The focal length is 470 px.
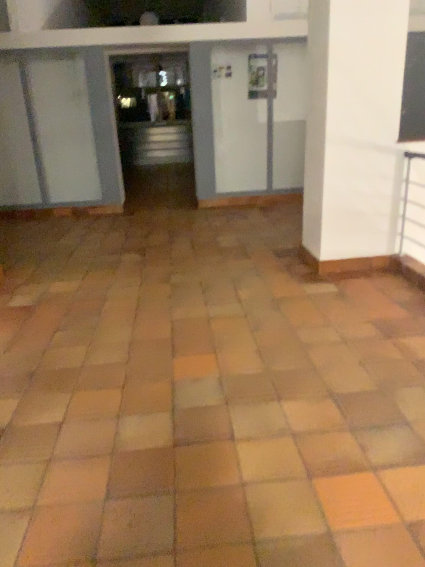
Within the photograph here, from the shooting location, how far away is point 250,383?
94.8 inches

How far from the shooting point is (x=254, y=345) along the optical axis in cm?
279

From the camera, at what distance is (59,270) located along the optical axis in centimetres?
430

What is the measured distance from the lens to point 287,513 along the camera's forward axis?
161cm

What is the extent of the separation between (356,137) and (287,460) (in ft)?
8.51

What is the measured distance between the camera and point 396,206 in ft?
12.4

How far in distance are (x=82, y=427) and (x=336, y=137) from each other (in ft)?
8.98

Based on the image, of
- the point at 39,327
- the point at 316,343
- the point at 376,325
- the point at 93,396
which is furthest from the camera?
the point at 39,327

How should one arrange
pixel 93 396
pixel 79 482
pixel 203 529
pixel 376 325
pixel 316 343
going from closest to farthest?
1. pixel 203 529
2. pixel 79 482
3. pixel 93 396
4. pixel 316 343
5. pixel 376 325

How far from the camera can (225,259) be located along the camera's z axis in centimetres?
440

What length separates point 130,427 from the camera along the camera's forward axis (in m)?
2.10

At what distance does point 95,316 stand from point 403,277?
2.44m

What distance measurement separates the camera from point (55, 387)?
2.45 meters

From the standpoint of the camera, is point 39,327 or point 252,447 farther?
point 39,327

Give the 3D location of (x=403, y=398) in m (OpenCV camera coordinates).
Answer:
(0.91, 0.58, 2.21)

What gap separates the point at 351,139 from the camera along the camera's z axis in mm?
3553

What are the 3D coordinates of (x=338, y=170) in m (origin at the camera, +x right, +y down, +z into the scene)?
(0.99, -0.83, 3.63)

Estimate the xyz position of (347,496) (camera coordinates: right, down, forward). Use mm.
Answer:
(489, 787, 1674)

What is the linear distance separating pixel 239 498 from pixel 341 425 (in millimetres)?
614

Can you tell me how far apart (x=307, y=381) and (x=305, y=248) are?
1.93 metres

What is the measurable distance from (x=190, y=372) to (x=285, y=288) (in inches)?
54.9

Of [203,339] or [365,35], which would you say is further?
[365,35]

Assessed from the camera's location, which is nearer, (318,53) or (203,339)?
(203,339)
